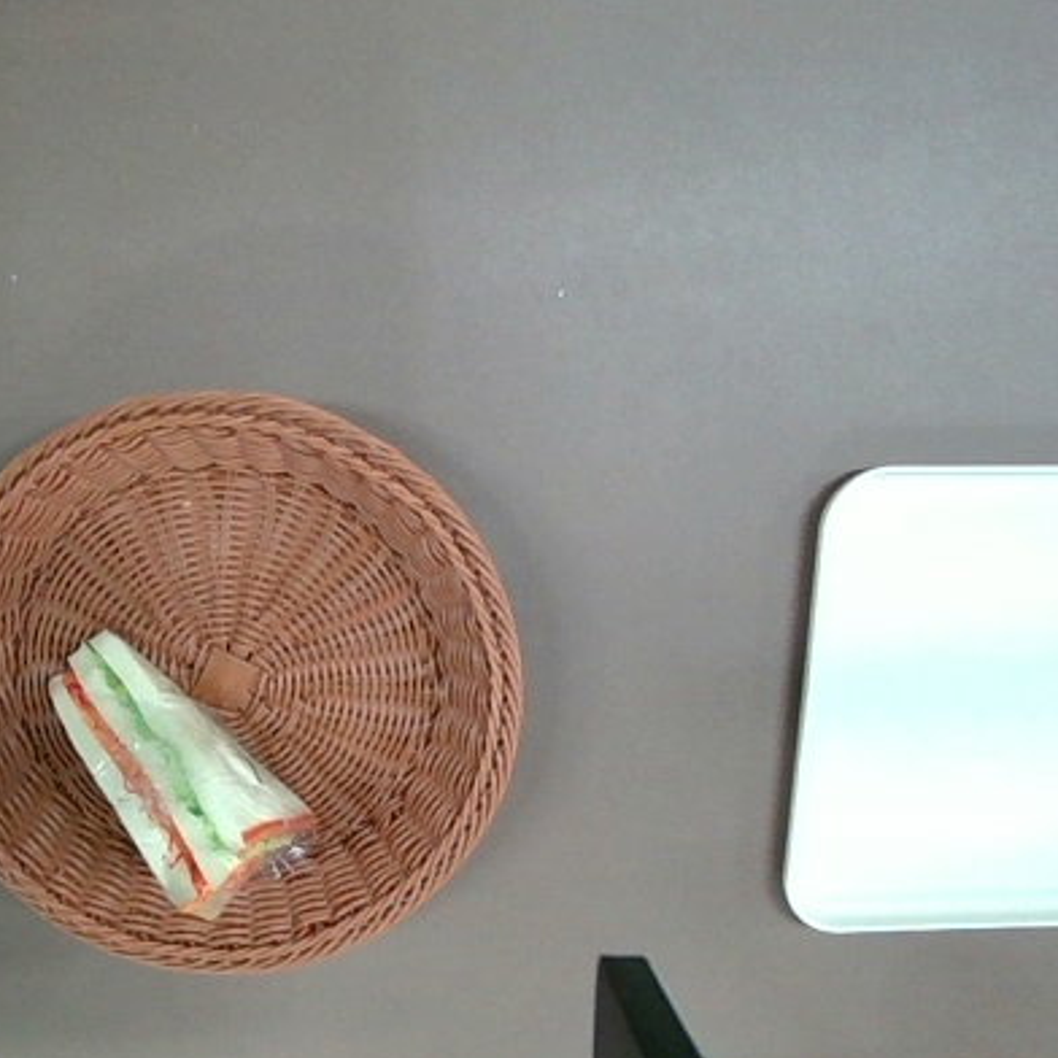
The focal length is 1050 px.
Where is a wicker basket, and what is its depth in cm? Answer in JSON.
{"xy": [395, 554], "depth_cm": 53.5}
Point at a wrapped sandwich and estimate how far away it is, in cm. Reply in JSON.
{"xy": [179, 775], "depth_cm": 48.0}
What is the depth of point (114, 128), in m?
0.50
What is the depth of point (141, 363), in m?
0.52
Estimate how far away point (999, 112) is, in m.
0.51
